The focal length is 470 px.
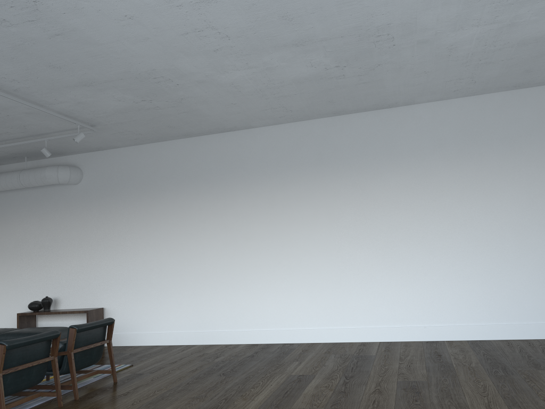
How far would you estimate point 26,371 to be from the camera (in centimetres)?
412

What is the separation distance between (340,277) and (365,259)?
44 cm

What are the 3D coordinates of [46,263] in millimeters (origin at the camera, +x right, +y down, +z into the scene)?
(-3878, 1016, 8083)

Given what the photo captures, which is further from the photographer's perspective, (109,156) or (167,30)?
(109,156)

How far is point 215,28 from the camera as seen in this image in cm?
409

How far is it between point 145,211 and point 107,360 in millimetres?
2365

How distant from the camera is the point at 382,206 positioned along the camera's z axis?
6595 millimetres

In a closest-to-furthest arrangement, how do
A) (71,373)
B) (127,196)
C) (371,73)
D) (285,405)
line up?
(285,405) < (71,373) < (371,73) < (127,196)

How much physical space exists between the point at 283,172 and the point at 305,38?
2.87 metres

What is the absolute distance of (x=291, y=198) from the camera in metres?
6.97

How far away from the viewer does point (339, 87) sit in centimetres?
572

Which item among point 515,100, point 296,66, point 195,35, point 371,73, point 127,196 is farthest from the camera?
point 127,196

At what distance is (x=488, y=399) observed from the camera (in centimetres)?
372

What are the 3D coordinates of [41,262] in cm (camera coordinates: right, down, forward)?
(-397, 99, 811)

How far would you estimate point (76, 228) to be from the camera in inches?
314

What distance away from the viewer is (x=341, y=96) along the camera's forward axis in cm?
607

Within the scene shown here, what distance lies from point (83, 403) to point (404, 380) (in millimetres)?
3003

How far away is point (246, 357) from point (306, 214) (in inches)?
85.7

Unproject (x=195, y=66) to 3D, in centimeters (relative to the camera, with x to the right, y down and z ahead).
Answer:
(-79, -142, 484)

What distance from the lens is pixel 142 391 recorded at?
466 centimetres

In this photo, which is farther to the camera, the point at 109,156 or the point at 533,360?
the point at 109,156

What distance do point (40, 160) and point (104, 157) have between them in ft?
4.32

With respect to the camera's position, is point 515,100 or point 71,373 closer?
point 71,373
